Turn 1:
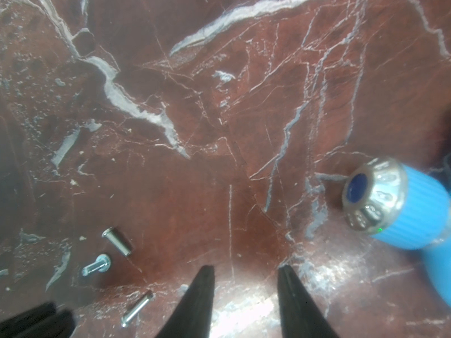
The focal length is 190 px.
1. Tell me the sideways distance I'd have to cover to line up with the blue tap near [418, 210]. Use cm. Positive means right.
7.3
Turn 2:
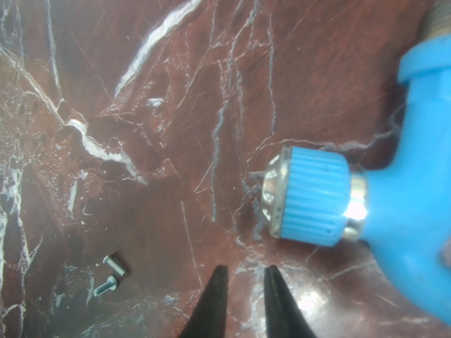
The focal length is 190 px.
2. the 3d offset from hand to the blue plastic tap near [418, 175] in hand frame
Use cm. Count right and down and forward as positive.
(6.2, -5.4, -0.2)
